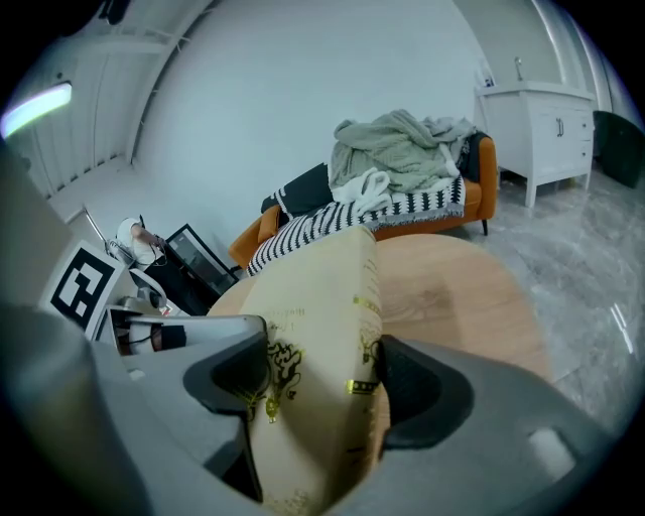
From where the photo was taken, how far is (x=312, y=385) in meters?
0.068

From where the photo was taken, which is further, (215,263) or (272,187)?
(215,263)

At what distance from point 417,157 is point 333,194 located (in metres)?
0.565

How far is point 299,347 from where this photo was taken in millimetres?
86

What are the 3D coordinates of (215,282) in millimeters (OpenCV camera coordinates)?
(-1447, 298, 1766)

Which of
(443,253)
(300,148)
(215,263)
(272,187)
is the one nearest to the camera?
(443,253)

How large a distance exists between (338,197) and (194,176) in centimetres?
178.4

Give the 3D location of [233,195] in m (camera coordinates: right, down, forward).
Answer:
(-0.993, -0.715, 1.451)

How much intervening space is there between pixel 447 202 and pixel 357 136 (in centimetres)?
60.3

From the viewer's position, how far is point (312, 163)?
111.6cm

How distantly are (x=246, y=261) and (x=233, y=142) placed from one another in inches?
43.68

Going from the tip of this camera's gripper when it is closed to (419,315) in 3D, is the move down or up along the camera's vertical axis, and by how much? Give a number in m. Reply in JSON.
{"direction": "down", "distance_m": 0.028}

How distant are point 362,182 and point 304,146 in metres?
0.731

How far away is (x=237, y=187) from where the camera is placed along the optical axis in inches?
54.57

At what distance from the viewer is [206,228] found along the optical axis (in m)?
1.880

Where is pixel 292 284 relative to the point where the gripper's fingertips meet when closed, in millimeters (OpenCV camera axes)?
(-18, -33, 15)

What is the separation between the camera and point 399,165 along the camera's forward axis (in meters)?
0.645

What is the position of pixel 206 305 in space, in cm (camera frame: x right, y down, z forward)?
(-175.0, 67.7, 188.3)

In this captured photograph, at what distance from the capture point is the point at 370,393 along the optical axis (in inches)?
2.46

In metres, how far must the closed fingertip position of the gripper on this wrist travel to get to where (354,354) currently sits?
0.044

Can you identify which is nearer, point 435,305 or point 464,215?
point 435,305

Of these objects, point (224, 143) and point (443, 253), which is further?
point (224, 143)

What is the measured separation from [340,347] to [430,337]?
0.560 ft

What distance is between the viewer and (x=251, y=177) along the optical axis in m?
1.289

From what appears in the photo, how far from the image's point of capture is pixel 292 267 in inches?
5.26

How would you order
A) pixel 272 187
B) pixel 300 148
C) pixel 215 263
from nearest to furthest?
pixel 300 148, pixel 272 187, pixel 215 263

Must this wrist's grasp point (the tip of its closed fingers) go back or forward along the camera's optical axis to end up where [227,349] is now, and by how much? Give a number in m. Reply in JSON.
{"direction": "back", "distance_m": 0.050}
